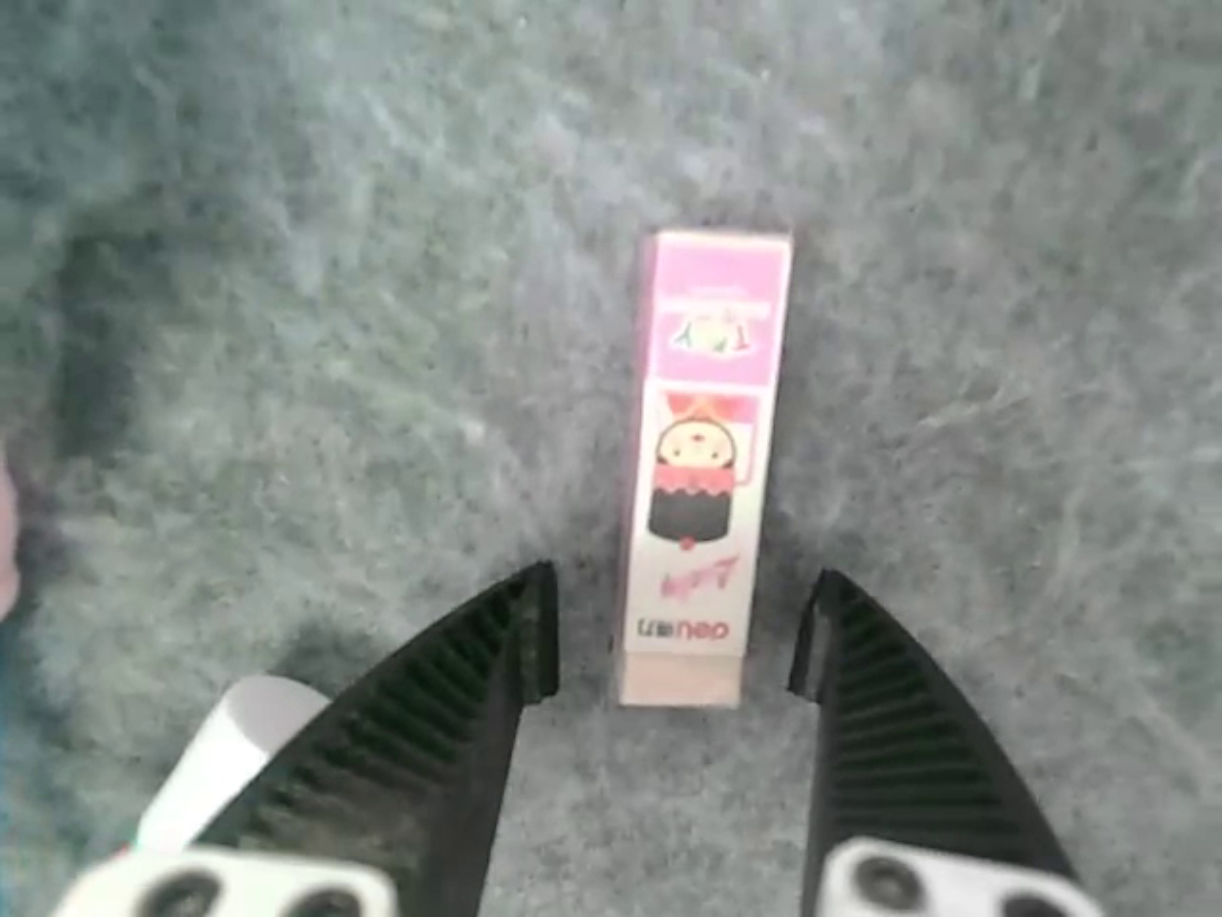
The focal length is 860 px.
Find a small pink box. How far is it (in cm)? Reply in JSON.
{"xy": [711, 333], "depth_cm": 11.1}
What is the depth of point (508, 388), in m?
0.12
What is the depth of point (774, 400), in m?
0.12
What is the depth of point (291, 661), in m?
0.12
